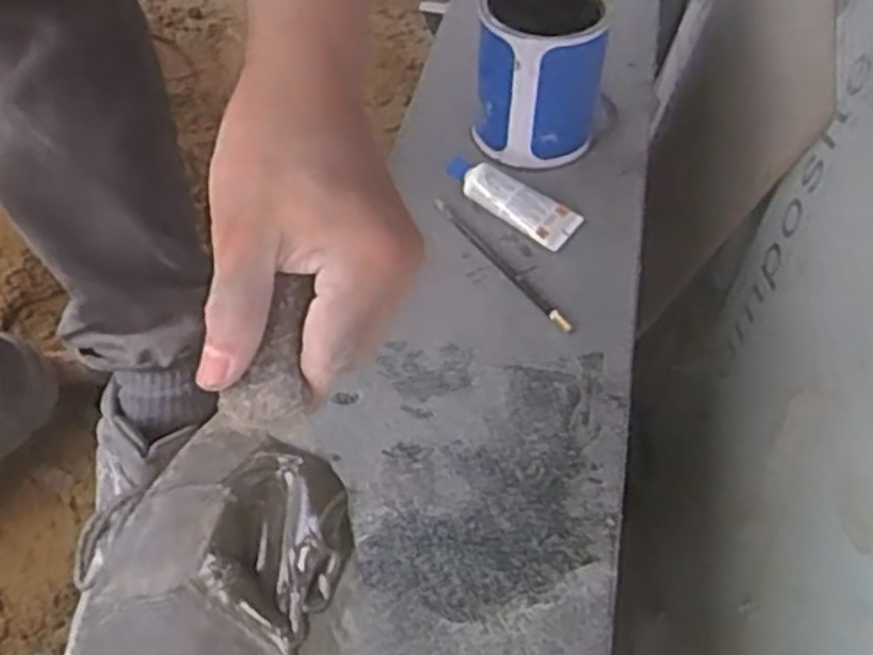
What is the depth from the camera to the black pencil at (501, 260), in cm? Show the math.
Opposite edges: (436, 199), (572, 331)
True size across the line of sight ~ 14.2 cm
Size in pixels = sqrt((572 - 436)**2 + (331 - 199)**2) = 190 px
Focal length ~ 850 px
Distance from the camera = focal length * true size / size in pixels = 850 * 14.2 / 190 = 63.5 cm
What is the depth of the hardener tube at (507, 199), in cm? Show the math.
Opposite edges: (450, 161), (572, 236)
True size across the line of sight ~ 11.3 cm
Size in pixels = sqrt((572 - 450)**2 + (236 - 161)**2) = 143 px
Distance from the camera = focal length * true size / size in pixels = 850 * 11.3 / 143 = 67.2 cm
